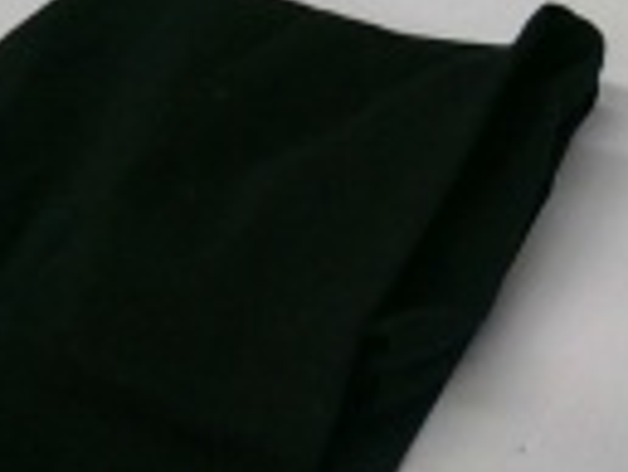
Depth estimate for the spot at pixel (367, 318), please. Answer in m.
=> About 0.230 metres.
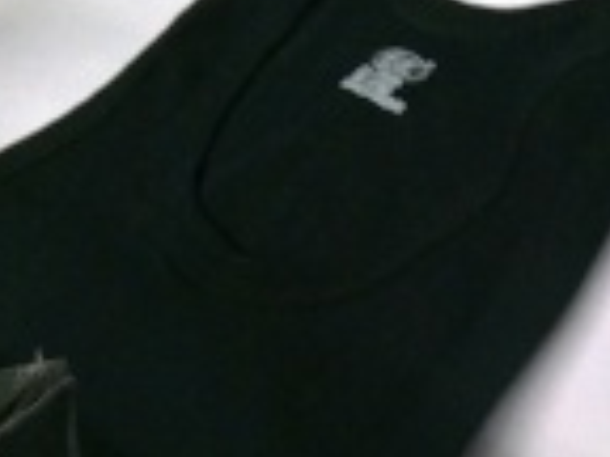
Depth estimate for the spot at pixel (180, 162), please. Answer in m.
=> About 0.322 metres.
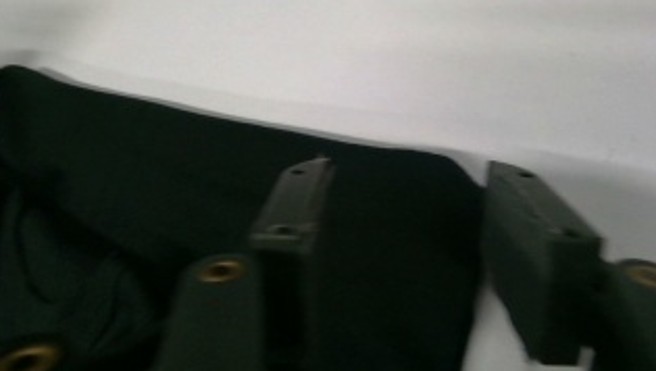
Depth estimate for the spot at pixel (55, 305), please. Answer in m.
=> About 0.220 metres.
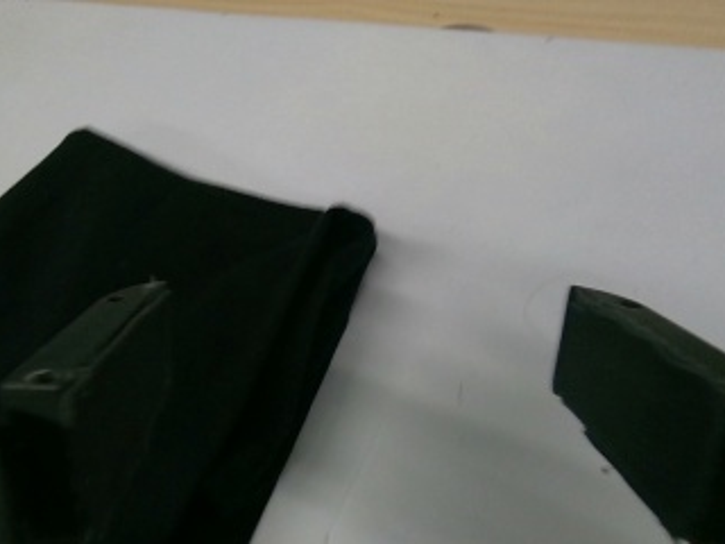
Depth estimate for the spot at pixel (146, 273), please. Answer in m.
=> About 0.201 metres.
